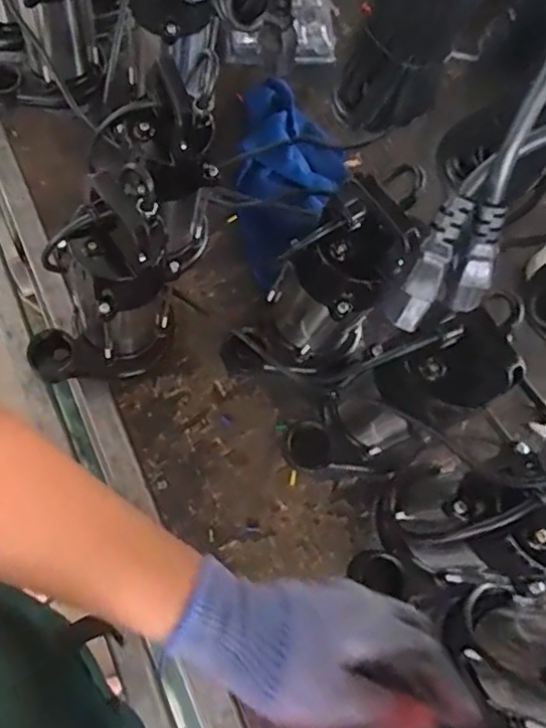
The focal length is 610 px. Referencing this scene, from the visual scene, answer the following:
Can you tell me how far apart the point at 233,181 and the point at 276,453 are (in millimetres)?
361

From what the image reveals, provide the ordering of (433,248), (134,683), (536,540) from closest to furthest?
(433,248) < (536,540) < (134,683)

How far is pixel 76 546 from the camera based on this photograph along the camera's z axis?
14.59 inches

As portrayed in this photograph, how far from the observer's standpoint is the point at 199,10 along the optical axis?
0.611 metres

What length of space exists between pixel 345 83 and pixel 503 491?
1.072 feet

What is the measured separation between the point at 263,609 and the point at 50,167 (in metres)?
0.648

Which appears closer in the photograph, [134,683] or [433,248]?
[433,248]

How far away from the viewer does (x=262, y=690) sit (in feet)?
1.228

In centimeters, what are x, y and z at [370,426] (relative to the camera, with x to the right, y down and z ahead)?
(9.3, 5.7, 68.0)

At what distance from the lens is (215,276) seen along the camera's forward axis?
801mm

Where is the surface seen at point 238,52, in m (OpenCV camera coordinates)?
(-0.056, -0.484, 0.889)

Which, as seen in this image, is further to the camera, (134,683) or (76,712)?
(134,683)

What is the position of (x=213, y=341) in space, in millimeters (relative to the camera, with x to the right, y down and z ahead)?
(-82, -36, 777)

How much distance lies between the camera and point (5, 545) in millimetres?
347

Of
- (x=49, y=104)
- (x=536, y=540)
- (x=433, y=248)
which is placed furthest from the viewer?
(x=49, y=104)

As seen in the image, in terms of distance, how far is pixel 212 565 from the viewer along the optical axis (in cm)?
39.7

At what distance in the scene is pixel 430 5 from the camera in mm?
359

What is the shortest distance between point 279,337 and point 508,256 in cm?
30.1

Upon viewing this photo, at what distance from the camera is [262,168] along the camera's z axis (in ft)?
2.650

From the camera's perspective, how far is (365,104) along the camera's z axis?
0.440m

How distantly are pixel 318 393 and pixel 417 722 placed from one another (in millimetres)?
399

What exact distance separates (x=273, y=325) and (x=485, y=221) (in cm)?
46.8
